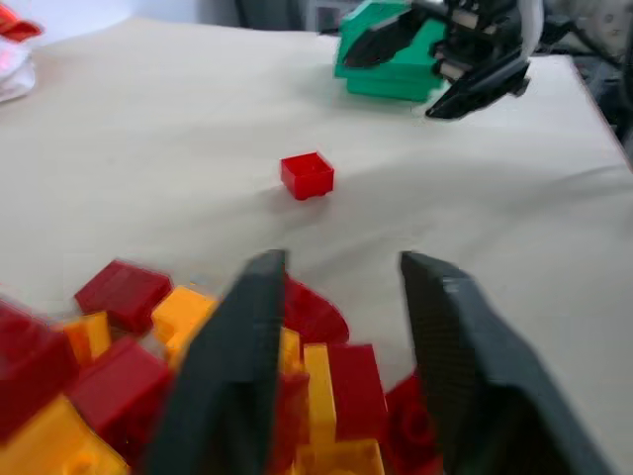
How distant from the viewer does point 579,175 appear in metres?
0.337

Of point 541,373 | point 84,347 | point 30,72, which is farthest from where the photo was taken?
point 30,72

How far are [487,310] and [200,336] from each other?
2.09 inches

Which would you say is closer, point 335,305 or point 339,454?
point 339,454

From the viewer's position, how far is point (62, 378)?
5.74 inches

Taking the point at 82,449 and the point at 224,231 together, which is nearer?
the point at 82,449

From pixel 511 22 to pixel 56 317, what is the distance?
32.1cm

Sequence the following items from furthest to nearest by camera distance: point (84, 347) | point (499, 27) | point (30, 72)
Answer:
point (30, 72) → point (499, 27) → point (84, 347)

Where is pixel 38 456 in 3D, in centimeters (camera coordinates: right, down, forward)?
(-8.0, 6.3, 11.1)

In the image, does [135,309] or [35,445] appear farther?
[135,309]

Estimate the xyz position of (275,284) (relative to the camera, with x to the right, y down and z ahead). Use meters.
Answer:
(-0.009, 0.010, 0.082)

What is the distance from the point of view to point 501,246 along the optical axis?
0.255 m

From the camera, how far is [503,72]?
263mm

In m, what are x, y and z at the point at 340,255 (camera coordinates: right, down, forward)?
(0.015, 0.010, 0.241)

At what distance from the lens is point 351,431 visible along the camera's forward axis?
0.133m

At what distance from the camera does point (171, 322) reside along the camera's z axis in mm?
167

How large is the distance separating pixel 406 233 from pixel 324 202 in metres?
0.064

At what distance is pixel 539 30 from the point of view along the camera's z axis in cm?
25.4

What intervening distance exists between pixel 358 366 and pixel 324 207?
153 mm

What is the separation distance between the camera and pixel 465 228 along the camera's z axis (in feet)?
0.879

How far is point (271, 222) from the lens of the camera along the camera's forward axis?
0.881 ft

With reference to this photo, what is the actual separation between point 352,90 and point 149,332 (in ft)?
1.262

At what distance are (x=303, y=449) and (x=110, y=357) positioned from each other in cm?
7.4
